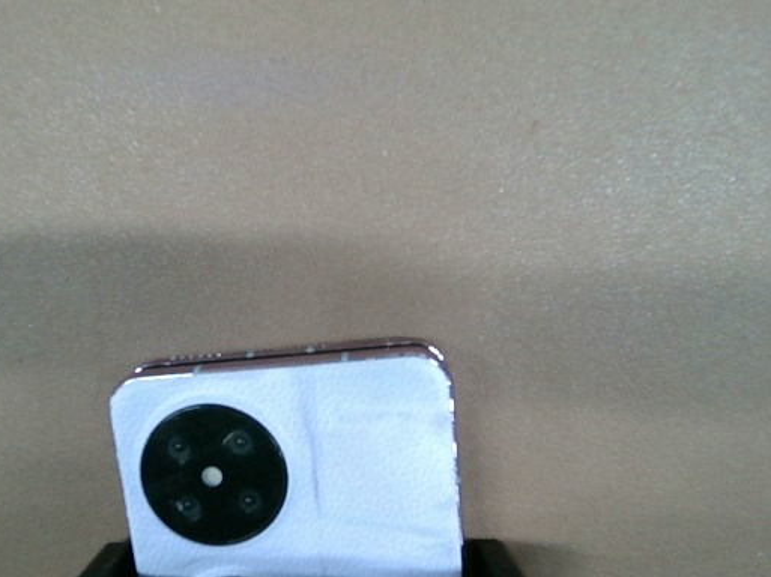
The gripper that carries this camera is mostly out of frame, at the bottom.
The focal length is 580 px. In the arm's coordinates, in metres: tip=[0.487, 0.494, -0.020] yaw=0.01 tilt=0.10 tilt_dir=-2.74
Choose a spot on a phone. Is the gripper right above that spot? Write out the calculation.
Phone: pixel (289, 475)
Going straight down, the gripper lands at: (306, 550)
Error right in the image ≈ 0.002 m
Error up in the image ≈ 0.038 m
Image right, in the arm's axes = (cos(yaw), sin(yaw)) = (cos(0.01), sin(0.01)) = (1.000, 0.010)
Image up, in the arm's axes = (-sin(yaw), cos(yaw)) = (-0.010, 1.000)
Move = error right · image right + error up · image up = 0.002 · (1.000, 0.010) + 0.038 · (-0.010, 1.000) = (0.002, 0.038) m
New position = tip + move = (0.487, 0.494) + (0.002, 0.038) = (0.489, 0.532) m
Length of the move = √(0.002² + 0.038²) = 0.038 m
Lined up (within 0.02 m)? 0.038 ≥ 0.02, so no
